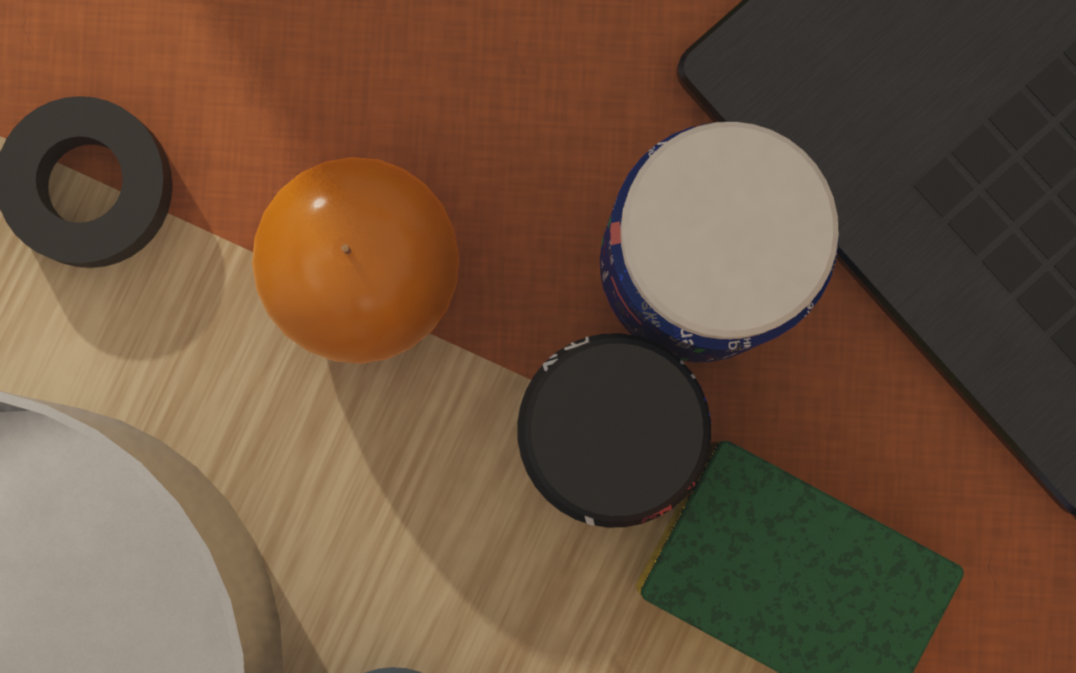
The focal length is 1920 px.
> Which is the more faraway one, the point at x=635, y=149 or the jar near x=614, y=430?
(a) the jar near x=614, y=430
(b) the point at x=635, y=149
(b)
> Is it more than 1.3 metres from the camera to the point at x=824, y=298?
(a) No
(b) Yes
(a)
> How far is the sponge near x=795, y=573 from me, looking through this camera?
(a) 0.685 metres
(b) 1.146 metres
(a)
